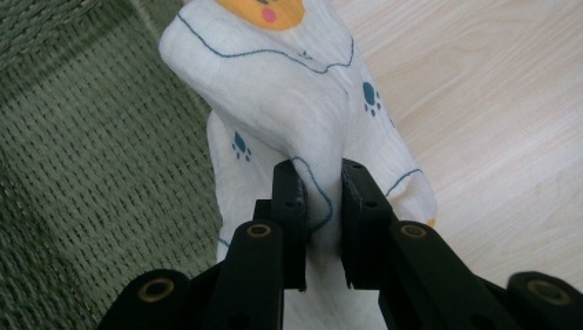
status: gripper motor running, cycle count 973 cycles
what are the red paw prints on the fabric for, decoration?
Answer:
They're blue, but likely decoration.
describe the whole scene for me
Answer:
A black two-jaw gripper is pinching a white cloth printed with paw prints and an orange animal-like design. A green woven surface, possibly a basket, is on the left. Pale wood-grain flooring or tabletop fills the right.
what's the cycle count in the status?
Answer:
The cycle count is 973 cycles.
Which sits further from the lens, the spot at pixel (261, 173) or the point near (296, 116)?
Answer:
The spot at pixel (261, 173)
Nearer to camera: the spot at pixel (260, 58), or the spot at pixel (260, 191)?
Answer:
The spot at pixel (260, 58)
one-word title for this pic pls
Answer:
Grasp
